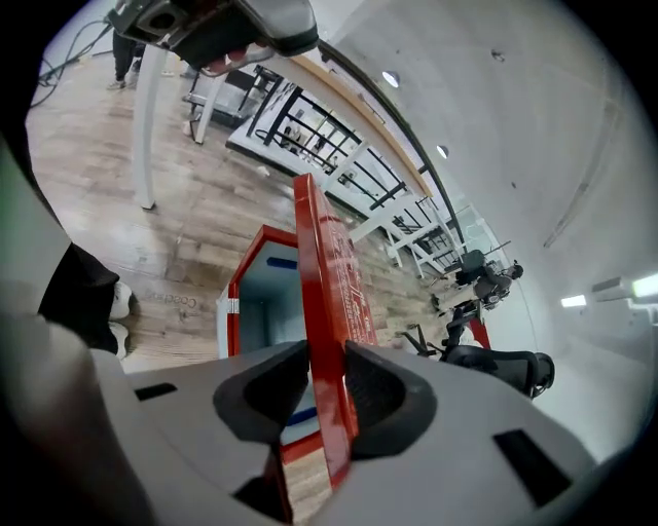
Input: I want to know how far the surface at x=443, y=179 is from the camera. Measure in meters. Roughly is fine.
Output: 4.4
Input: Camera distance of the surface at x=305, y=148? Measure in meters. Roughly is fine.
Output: 1.2
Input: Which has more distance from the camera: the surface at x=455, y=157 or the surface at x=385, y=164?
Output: surface at x=455, y=157
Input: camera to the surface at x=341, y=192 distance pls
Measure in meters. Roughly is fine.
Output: 1.6
